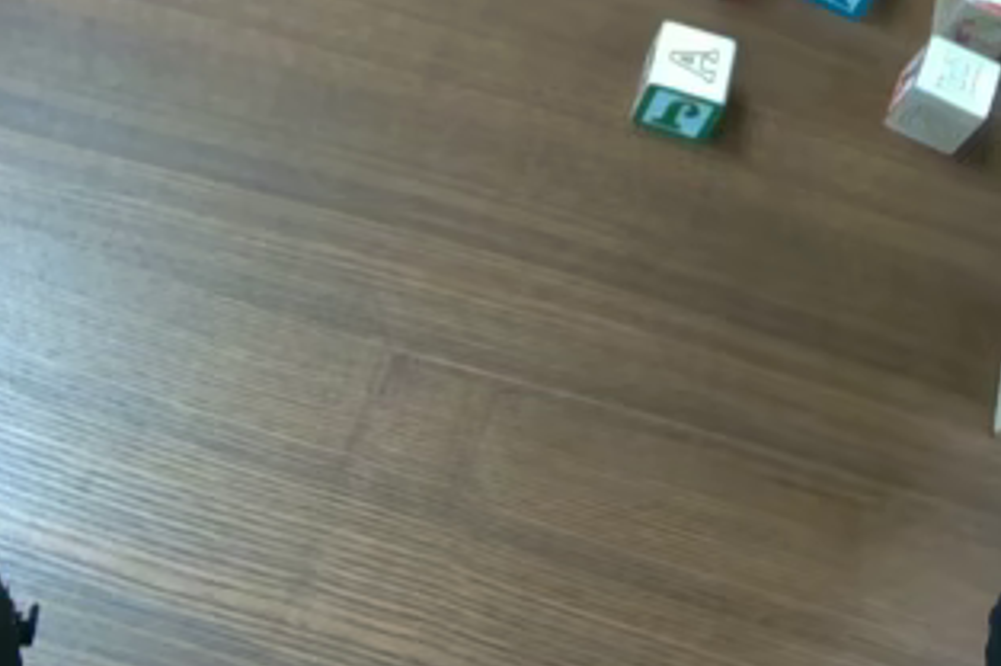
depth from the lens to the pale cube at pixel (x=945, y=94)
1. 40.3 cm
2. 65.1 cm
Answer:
1. 40.3 cm
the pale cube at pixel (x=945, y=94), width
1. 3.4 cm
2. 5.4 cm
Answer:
1. 3.4 cm
